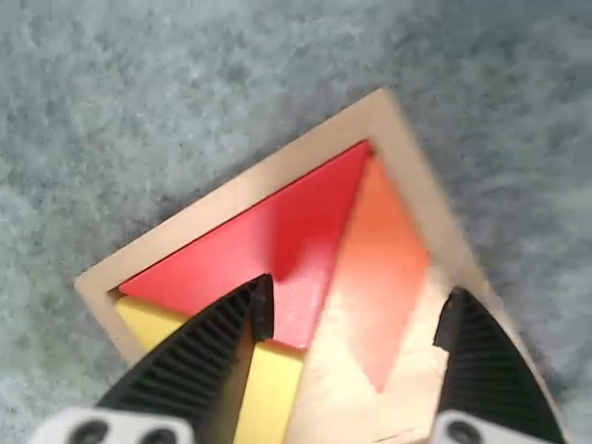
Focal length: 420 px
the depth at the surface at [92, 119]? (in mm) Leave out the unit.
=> 139
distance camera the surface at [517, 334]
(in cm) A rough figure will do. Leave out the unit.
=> 13
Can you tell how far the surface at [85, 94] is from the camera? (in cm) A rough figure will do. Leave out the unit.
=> 14
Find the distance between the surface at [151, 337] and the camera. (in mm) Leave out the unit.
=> 145
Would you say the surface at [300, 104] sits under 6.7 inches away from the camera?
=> Yes.
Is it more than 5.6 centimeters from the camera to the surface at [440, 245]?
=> Yes.
